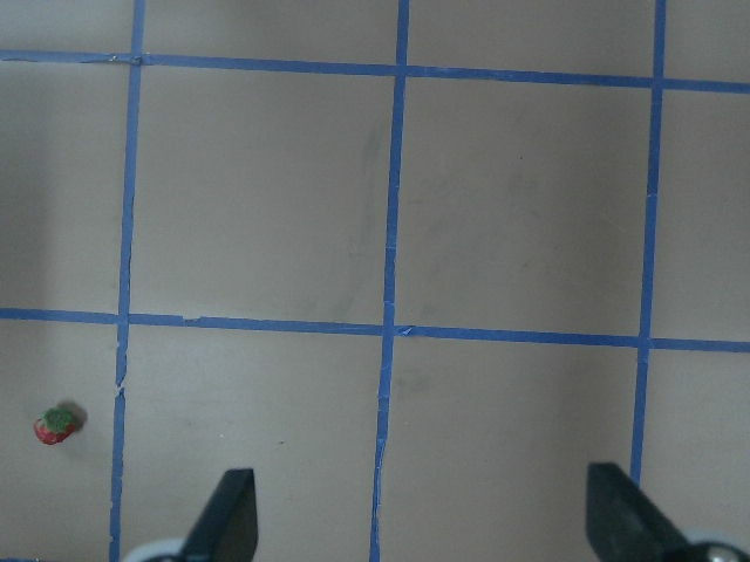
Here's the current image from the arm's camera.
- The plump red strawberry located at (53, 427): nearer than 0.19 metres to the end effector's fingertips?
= Nope.
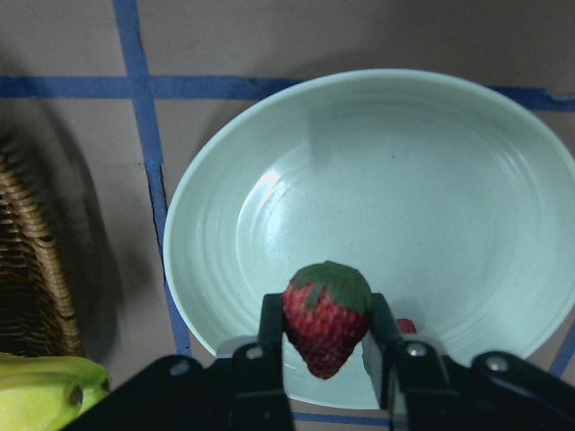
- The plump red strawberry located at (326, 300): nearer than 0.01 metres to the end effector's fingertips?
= Nope.
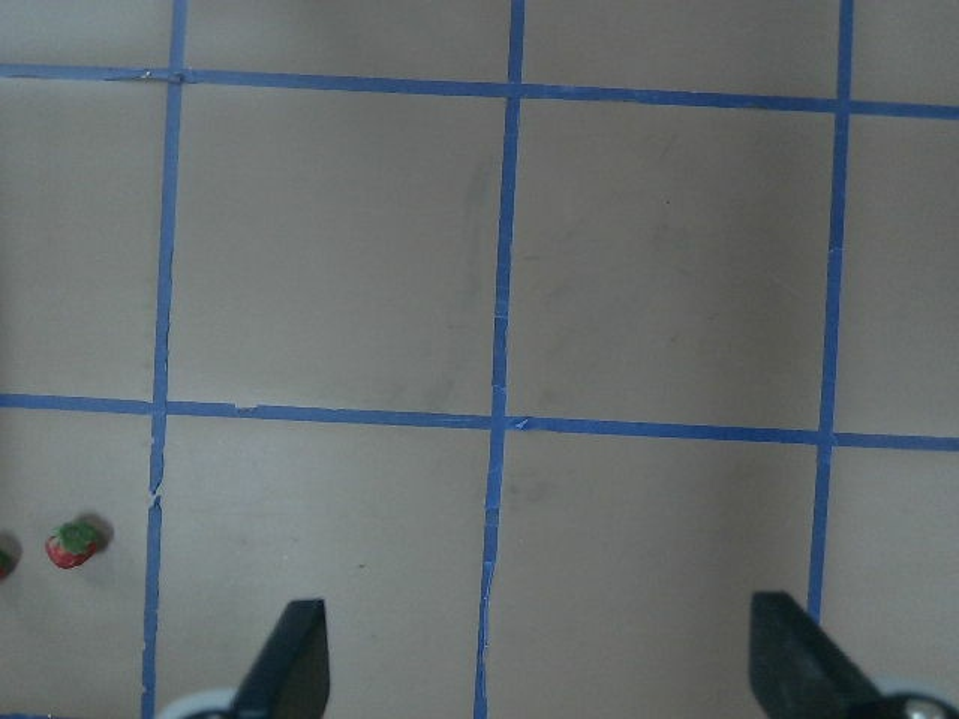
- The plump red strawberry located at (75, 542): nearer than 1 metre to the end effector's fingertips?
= Yep.
